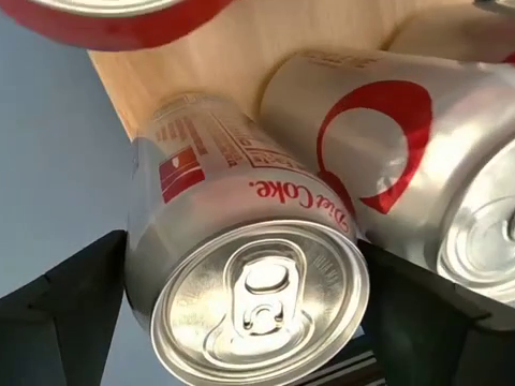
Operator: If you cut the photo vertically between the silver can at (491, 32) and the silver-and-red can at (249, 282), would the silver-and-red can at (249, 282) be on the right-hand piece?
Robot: no
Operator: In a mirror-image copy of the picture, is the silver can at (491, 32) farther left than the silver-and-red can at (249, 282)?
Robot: yes
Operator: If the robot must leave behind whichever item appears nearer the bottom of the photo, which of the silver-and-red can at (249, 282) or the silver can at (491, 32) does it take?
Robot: the silver can
